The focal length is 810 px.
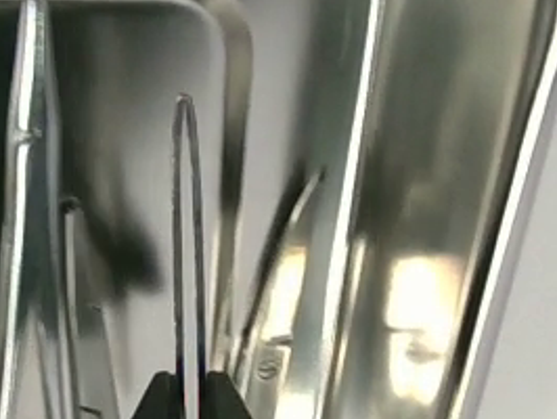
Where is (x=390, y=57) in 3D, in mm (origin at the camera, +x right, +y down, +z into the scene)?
(20, -28, 154)

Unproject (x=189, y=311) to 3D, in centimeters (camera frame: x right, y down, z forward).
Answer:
(-1.8, 2.1, 16.5)

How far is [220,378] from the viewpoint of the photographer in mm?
131

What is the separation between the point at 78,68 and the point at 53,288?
0.140 feet

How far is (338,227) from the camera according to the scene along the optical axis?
0.168m

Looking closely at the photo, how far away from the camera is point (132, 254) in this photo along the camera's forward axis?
15.5 centimetres

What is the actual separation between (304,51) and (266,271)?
45 mm

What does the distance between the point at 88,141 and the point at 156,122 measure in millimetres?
12

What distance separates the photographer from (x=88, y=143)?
0.469 feet

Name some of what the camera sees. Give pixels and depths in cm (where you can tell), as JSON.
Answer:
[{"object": "steel tray", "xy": [526, 84]}, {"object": "thin steel instrument", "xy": [189, 189], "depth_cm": 15.4}]

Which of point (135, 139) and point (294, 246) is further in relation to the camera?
point (294, 246)

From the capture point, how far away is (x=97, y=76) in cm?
13.9

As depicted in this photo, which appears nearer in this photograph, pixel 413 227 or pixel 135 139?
pixel 135 139

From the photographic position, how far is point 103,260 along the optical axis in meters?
0.153

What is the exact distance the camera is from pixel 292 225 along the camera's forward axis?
165 mm

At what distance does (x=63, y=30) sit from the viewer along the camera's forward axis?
0.133 metres

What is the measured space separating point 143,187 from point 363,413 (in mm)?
76
